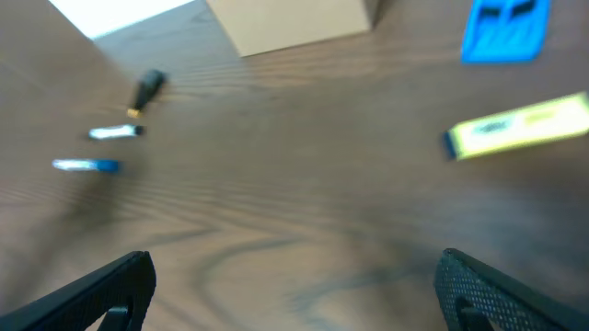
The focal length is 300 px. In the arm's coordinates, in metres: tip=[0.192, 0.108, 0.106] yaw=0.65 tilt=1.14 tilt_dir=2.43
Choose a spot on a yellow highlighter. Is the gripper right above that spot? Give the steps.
Yellow highlighter: at (550, 120)
Where the gripper would land: below the image
Error right in the image ~ 0.137 m
Error up in the image ~ 0.109 m
Image right, in the arm's axes = (cos(yaw), sin(yaw)) = (cos(0.65), sin(0.65)) = (0.796, 0.605)
Image up, in the arm's axes = (-sin(yaw), cos(yaw)) = (-0.605, 0.796)
Move = error right * image right + error up * image up = 0.137 * (0.796, 0.605) + 0.109 * (-0.605, 0.796) = (0.043, 0.170) m
Target = tip + move = (0.192, 0.108) + (0.043, 0.170) = (0.235, 0.278) m
Distance to move = sqrt(0.043**2 + 0.170**2) = 0.175 m
Lined up (within 0.02 m)? 0.175 >= 0.02, so no
